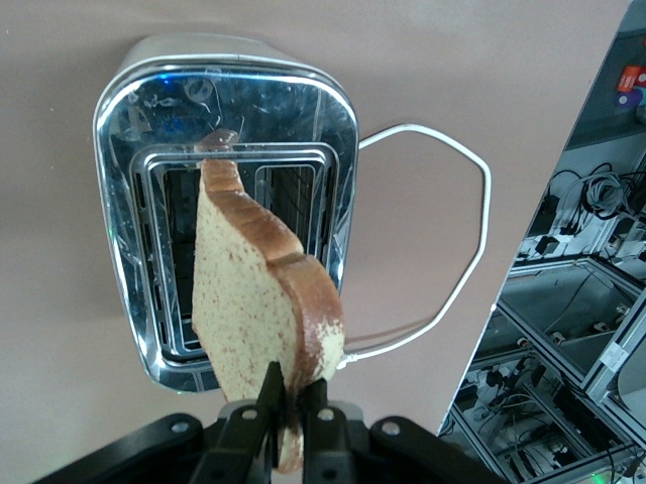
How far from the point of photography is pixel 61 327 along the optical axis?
0.44 metres

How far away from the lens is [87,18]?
12.15 inches

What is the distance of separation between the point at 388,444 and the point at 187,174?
0.19 m

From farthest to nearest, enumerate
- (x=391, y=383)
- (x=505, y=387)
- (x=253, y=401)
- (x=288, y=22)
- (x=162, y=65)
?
(x=505, y=387), (x=391, y=383), (x=288, y=22), (x=162, y=65), (x=253, y=401)

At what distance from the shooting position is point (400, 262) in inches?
22.17

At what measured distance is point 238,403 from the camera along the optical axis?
124 mm

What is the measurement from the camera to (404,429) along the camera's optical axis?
108 millimetres

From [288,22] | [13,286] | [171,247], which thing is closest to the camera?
[171,247]

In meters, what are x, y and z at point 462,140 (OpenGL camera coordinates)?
(0.173, 0.130, -0.490)

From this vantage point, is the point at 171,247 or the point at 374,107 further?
the point at 374,107

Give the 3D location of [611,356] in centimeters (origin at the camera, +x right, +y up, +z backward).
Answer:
(81.6, -32.3, -110.5)

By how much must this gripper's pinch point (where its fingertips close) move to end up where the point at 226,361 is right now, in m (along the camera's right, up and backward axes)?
(-0.041, -0.002, -0.042)

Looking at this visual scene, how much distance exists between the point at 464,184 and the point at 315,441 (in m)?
0.48

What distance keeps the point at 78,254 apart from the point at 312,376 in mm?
367

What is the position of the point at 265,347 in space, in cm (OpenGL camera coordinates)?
(-2.5, -4.3, -16.0)

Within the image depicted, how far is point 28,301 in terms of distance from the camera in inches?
16.19

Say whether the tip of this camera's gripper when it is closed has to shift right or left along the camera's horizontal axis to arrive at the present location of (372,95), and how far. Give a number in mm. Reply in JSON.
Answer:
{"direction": "right", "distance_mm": 62}

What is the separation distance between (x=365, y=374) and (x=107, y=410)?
1.294ft

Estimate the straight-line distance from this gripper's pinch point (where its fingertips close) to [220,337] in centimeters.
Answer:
6.4

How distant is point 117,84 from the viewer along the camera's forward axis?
19.0cm

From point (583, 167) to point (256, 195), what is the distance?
5.317 ft

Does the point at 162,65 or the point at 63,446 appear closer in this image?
the point at 162,65

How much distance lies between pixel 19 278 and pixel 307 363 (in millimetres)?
401

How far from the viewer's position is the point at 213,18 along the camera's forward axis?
0.34m

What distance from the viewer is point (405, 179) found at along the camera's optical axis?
0.49 meters

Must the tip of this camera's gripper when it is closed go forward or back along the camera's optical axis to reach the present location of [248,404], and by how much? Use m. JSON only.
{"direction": "back", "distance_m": 0.041}
